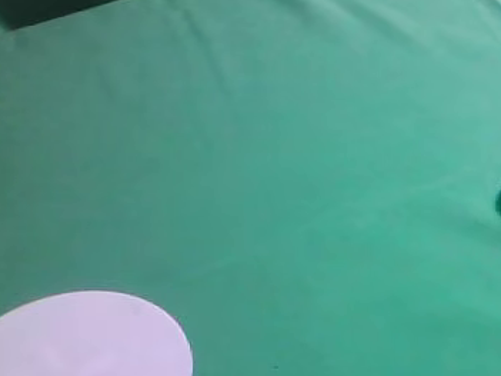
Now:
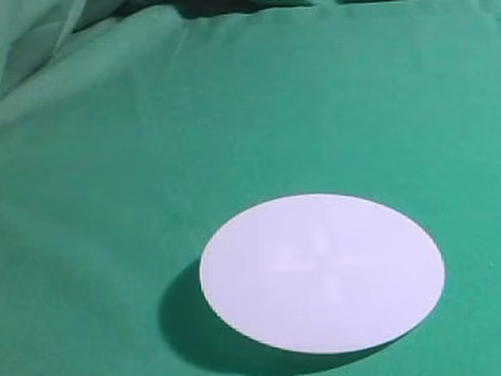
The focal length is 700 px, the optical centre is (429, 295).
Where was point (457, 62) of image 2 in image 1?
[154, 83]
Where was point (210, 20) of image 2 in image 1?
out of view
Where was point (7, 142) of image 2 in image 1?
out of view
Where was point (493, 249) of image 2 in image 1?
[233, 306]
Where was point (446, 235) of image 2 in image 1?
[184, 303]
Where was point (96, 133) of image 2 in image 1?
out of view
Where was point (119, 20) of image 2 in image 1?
out of view
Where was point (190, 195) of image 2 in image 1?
out of view
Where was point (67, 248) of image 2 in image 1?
out of view
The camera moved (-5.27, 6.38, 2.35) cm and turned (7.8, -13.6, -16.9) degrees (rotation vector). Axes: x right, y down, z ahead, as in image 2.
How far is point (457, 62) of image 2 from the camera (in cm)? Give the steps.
In image 1: (154, 83)
Lens distortion: small
Without the rotation = (154, 83) rotated by (-7.8, 13.6, 16.9) degrees = (389, 150)
Disparity in y = 150 - 62 = 88 px
Pixels from centre = 150 - 295 = -145 px
Depth = (focal length × move down - pixels from centre × move ahead) / disparity = (700 × 6.38 - (-145) × 2.35) / 88 = (4466 - (-340.75)) / 88 = 4806.75 / 88 = 54.6 cm
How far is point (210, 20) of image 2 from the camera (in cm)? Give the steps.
In image 1: out of view, so can't triangulate
Depth by eye ≈ 62.5 cm
